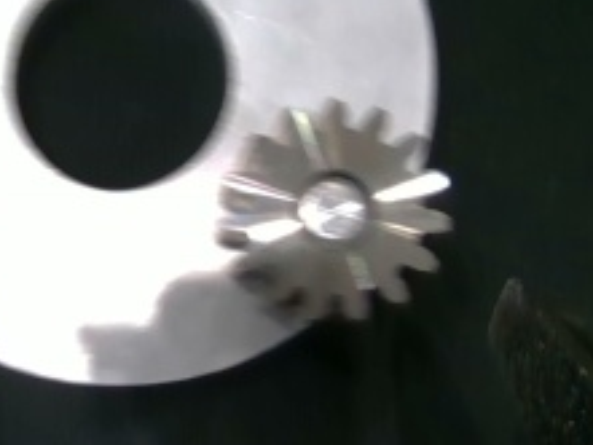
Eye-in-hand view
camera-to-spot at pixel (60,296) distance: 19.0 cm
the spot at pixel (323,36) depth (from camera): 20.7 cm
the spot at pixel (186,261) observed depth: 19.6 cm
